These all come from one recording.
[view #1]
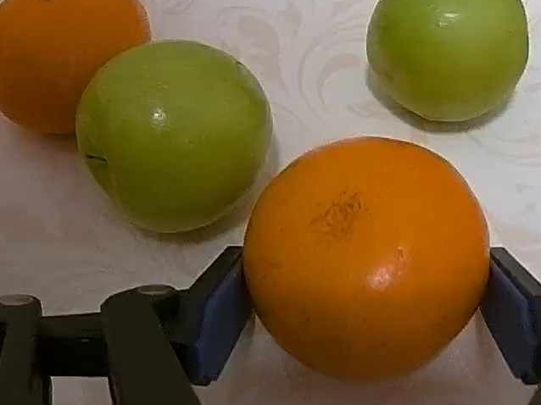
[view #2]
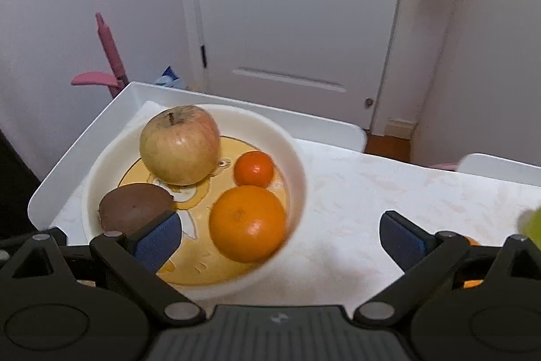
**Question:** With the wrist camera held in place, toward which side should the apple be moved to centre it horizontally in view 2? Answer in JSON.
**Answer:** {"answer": "right"}

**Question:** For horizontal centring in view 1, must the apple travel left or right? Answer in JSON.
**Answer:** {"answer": "right"}

